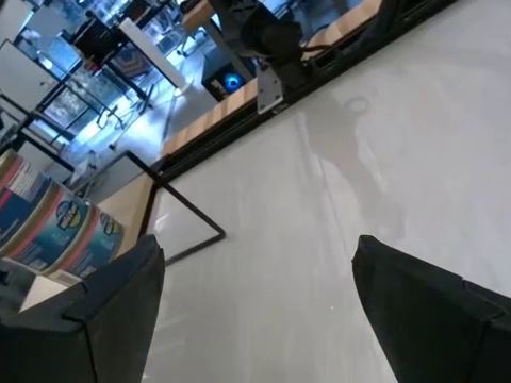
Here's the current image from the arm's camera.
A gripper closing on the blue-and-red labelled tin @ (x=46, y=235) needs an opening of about 0.04 m.
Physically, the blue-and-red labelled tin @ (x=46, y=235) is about 0.07 m in length.
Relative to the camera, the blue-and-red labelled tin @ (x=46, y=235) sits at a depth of 0.29 m.
